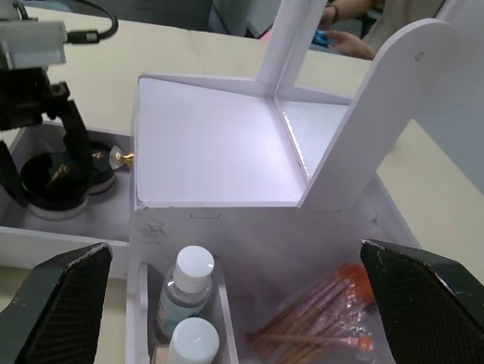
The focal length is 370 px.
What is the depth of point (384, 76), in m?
0.177
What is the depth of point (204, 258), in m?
0.222
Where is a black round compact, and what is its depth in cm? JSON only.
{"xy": [57, 185], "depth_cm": 31.7}
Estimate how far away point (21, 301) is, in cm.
6.6
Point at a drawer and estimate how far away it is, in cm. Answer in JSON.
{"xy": [3, 233], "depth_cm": 27.4}
